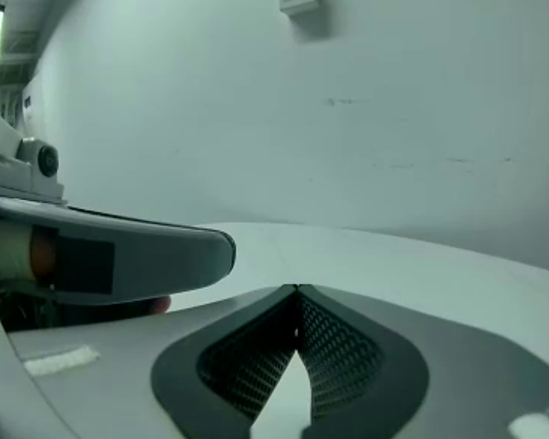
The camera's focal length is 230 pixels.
How far off is the spot at [388, 6] from whoever took this picture?
Approximately 0.299 m

Report the depth value at the spot at [182, 66].
Approximately 0.606 m

What depth does the camera see the spot at [170, 146] at?
Approximately 0.761 m

I need to know which is nearer the camera, the spot at [262, 112] or the spot at [148, 104].
The spot at [262, 112]

From this vantage point, how far off is the spot at [244, 305]?
Approximately 0.095 m

Find the distance between the spot at [200, 93] and the camera.
Approximately 0.610 m

Distance, the spot at [388, 6] to the spot at [244, 305]?
Approximately 0.559 m

